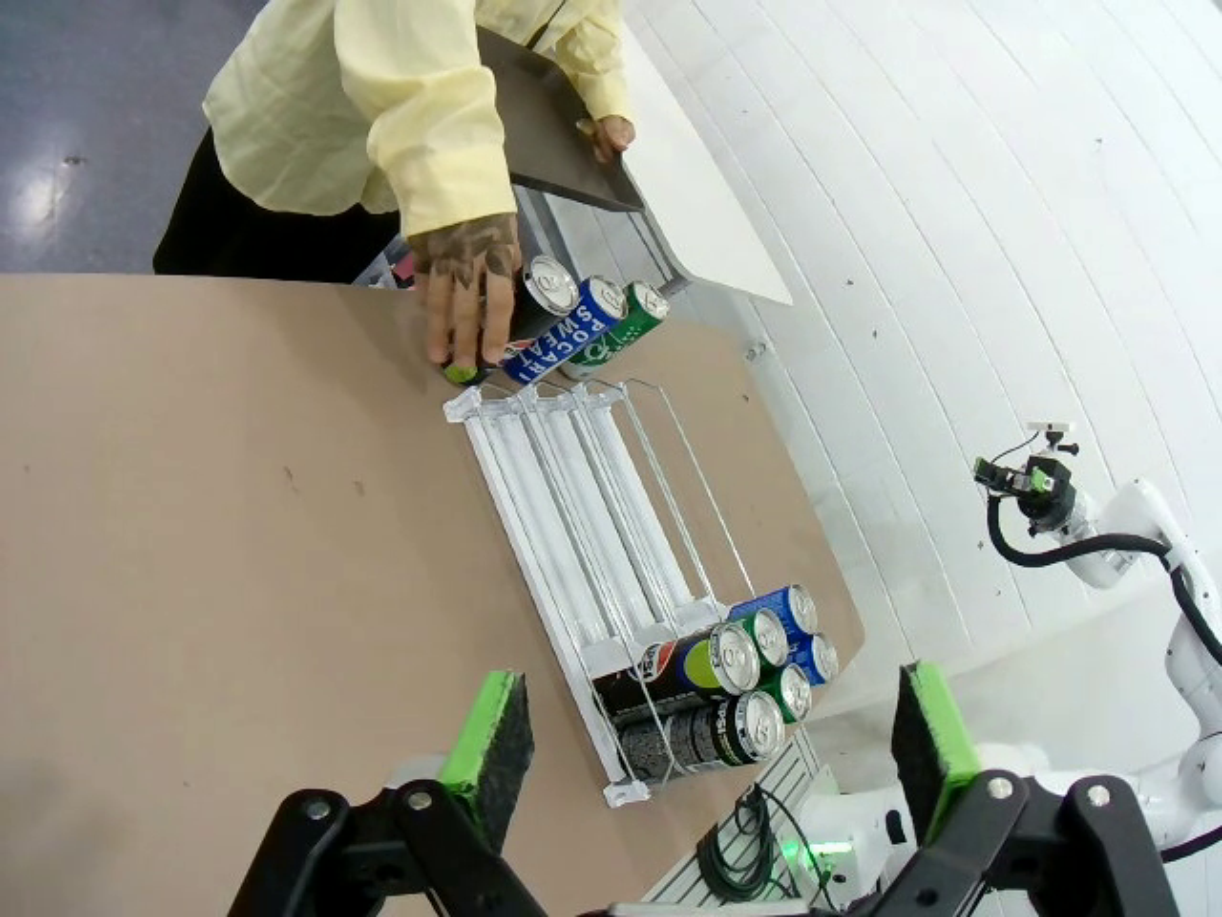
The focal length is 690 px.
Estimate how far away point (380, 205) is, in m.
0.834
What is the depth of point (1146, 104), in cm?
129.0
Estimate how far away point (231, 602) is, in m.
0.387
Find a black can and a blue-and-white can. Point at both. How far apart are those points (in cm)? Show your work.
Black can: pixel (707, 667), depth ≈ 49.2 cm
Blue-and-white can: pixel (791, 602), depth ≈ 62.2 cm
Difference across the image ≈ 10.0 cm
Depth difference = 62.2 - 49.2 = 13.0 cm
Total distance = sqrt(difference across the image^2 + depth difference^2) = sqrt(10.0^2 + 13.0^2) = 16.4 cm
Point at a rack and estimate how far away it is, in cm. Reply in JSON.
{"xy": [600, 562], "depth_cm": 65.7}
